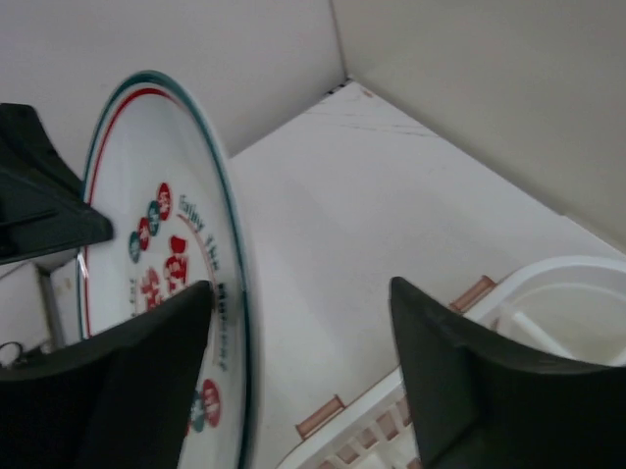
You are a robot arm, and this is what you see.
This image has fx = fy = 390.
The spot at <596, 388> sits 0.043 m from the camera.
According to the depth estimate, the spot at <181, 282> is 0.167 m from the camera.
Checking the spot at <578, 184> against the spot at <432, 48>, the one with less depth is the spot at <578, 184>.
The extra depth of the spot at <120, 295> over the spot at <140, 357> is 0.144 m.
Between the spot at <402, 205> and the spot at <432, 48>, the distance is 0.232 m.
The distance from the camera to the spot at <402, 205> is 0.592 m.
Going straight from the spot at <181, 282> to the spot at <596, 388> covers 0.152 m.
